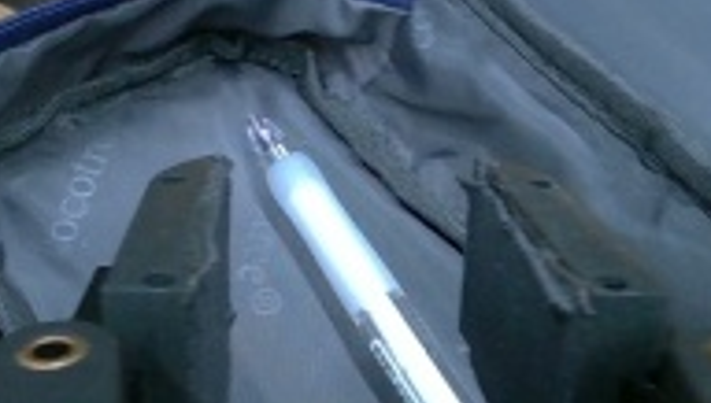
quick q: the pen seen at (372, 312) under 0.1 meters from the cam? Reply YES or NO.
NO.
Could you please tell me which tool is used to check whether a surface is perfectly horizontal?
A spirit level
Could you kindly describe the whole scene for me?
A pale pen with a clear end lies on grey fabric that has light lettering printed on it and dark trim along its seams. Two dark gripper jaws reach in from the bottom of the photo, one on either side of the pen.
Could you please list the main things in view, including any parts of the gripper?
A pen, a fabric bag, two gripper jaws
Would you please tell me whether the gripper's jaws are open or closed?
The jaws are open, with a gap between them.
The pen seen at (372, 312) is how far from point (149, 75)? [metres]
0.078 meters.
